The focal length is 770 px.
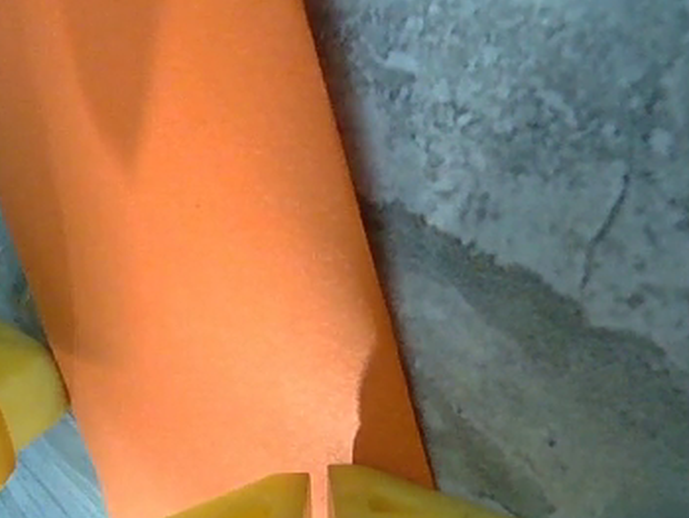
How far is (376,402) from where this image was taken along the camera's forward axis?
85mm

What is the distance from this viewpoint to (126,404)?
134 mm

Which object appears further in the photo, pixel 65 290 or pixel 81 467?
pixel 81 467

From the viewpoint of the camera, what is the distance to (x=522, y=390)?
70 mm

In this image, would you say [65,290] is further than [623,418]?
Yes

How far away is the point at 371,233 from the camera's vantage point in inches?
3.04

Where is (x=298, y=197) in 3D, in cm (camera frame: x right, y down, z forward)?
(-0.5, -0.7, 8.2)

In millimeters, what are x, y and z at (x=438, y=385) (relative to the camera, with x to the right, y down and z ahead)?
(9, 12, 78)

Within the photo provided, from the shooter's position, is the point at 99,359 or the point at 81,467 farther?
the point at 81,467

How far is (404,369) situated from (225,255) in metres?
0.03

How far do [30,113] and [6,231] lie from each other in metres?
0.04

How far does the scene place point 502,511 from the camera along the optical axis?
0.08 m

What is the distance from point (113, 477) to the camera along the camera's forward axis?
6.05 inches

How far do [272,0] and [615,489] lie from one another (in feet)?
0.18

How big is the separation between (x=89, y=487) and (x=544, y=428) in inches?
5.13

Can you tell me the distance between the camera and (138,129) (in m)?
0.10

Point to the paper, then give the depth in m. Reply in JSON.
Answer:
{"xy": [156, 134], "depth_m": 0.097}

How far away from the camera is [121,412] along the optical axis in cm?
13.8
